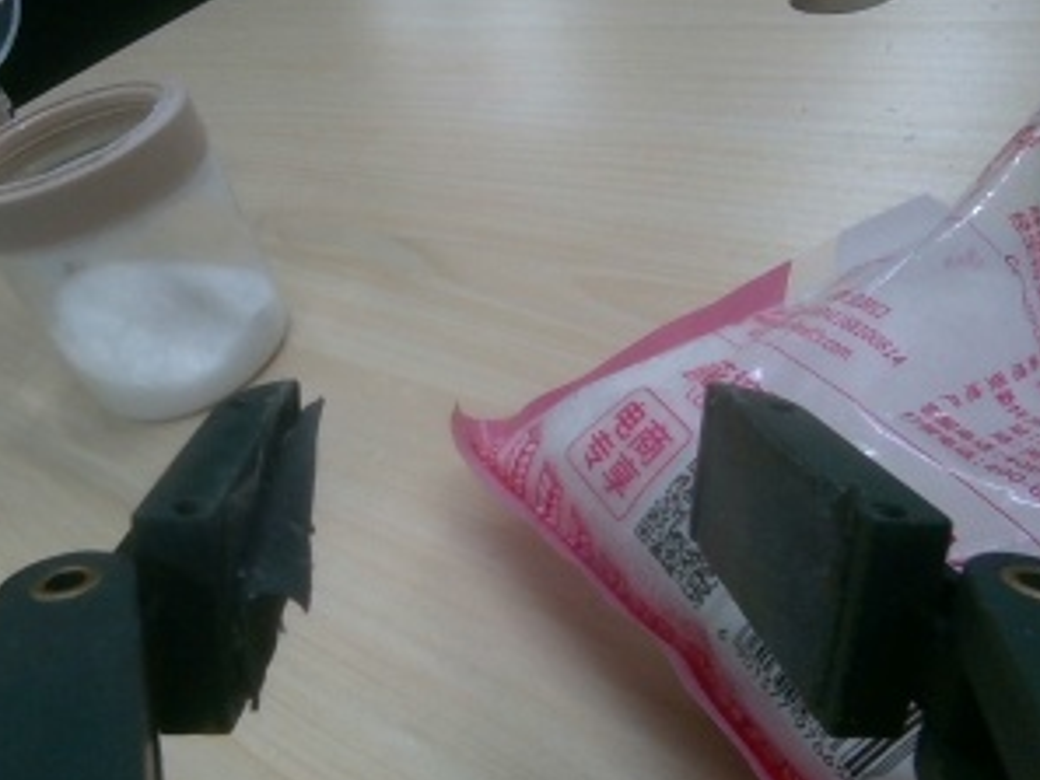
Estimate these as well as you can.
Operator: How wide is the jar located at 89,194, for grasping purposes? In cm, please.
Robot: 7.3 cm
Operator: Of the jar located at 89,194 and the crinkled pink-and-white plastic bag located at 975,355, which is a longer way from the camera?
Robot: the jar
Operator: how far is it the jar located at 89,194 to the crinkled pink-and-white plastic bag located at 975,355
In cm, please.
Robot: 21.1 cm
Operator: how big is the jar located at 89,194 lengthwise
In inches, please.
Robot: 4.4 in
